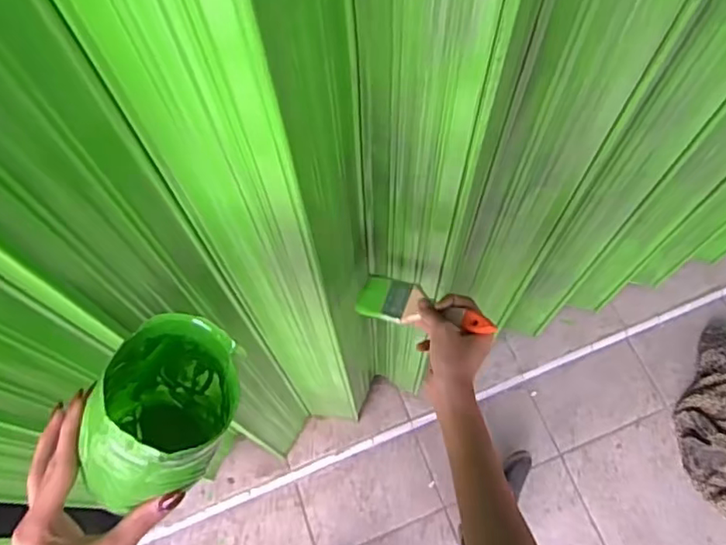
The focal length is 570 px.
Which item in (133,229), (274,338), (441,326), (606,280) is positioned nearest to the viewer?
(133,229)

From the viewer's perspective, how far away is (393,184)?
568 mm

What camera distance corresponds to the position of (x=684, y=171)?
2.680ft

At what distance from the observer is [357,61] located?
431 millimetres

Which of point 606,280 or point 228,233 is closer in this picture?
point 228,233

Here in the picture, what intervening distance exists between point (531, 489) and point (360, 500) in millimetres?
374

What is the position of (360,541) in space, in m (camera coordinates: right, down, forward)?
(-0.003, 0.551, 1.274)

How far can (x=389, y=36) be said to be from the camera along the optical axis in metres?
0.394

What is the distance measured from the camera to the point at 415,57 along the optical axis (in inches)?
15.78

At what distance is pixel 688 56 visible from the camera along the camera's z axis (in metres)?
0.555

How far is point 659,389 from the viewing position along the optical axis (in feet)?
4.482

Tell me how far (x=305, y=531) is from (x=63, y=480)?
99.8 centimetres

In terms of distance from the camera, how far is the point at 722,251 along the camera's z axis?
137.2cm

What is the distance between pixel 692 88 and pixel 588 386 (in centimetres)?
92.6

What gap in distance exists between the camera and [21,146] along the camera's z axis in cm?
32.7

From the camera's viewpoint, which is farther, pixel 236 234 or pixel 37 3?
pixel 236 234

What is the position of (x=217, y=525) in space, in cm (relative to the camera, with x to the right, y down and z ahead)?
(-30.5, 52.3, 129.5)

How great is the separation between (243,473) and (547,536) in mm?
659

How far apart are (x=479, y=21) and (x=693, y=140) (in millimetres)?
449

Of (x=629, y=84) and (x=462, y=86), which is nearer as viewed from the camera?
(x=462, y=86)

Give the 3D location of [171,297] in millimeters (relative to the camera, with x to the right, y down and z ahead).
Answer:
(-178, 20, 548)

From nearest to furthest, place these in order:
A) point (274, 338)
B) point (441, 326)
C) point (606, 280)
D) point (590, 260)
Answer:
point (441, 326) < point (274, 338) < point (590, 260) < point (606, 280)

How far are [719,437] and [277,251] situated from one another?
1179 mm
